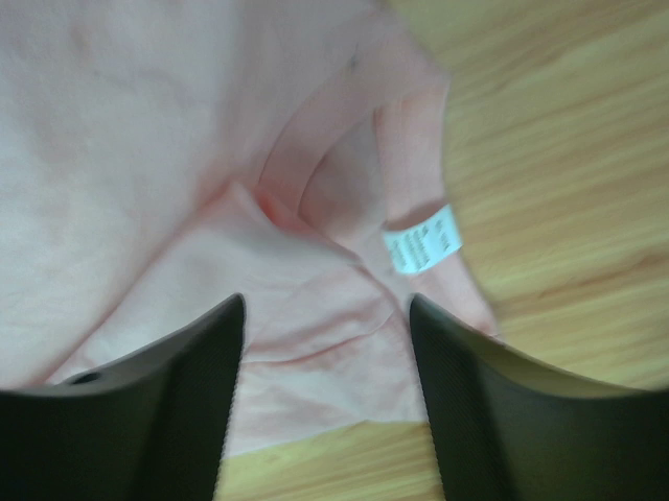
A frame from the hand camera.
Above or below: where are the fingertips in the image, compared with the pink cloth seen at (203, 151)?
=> In the image, the fingertips are below the pink cloth seen at (203, 151).
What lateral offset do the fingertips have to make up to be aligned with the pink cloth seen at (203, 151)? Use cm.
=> 5.2 centimetres to the left, roughly.
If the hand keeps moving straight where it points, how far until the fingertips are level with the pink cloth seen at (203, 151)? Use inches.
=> Approx. 2.3 inches.
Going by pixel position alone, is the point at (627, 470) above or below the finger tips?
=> In the image, the point at (627, 470) is below the finger tips.
